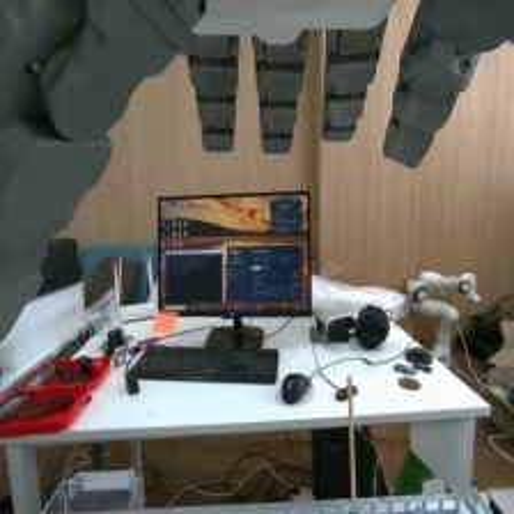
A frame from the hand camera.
Query: Find the depth of the monitor. (in inches)
Result: 41.9in
Query: How far does the keyboard seen at (157,363) lie from the point of view of this shot? (in inches)
Result: 36.9in
Query: Let me know the length of the monitor. (in inches)
Result: 20.3in
